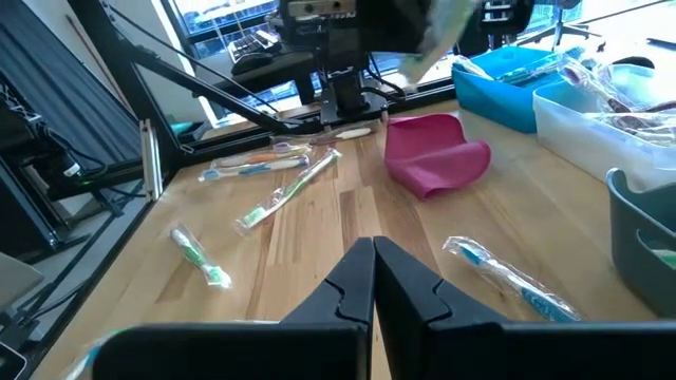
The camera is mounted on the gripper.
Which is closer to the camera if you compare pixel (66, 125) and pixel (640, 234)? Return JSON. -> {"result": "pixel (640, 234)"}
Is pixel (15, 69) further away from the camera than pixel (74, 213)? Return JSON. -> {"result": false}
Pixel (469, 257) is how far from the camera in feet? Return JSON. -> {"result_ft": 1.0}
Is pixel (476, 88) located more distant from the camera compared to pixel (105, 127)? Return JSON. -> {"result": false}
